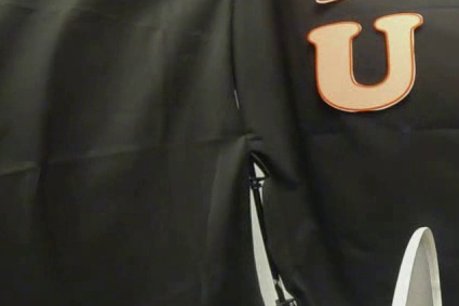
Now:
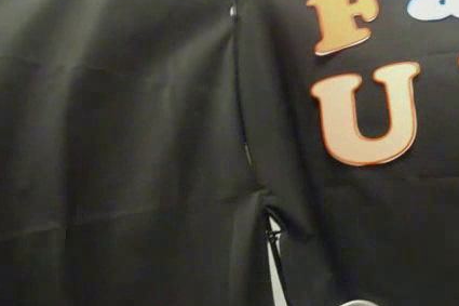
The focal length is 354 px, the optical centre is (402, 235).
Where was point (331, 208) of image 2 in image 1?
[318, 155]
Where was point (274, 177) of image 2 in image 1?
[262, 123]
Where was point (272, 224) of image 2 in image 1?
[256, 170]
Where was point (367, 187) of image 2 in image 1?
[358, 135]
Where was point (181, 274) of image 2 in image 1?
[158, 220]
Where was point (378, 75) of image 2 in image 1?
[379, 23]
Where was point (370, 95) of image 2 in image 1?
[369, 43]
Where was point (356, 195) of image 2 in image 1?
[346, 143]
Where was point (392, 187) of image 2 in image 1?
[384, 136]
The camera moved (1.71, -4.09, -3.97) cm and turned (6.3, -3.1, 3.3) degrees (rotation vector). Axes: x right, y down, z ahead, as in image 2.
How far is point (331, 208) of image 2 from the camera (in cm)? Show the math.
In image 1: (318, 155)
Lens distortion: too large to triangulate
Depth by eye: about 107.5 cm
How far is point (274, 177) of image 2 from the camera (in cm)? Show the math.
In image 1: (262, 123)
Lens distortion: too large to triangulate
Depth by eye: about 104.1 cm
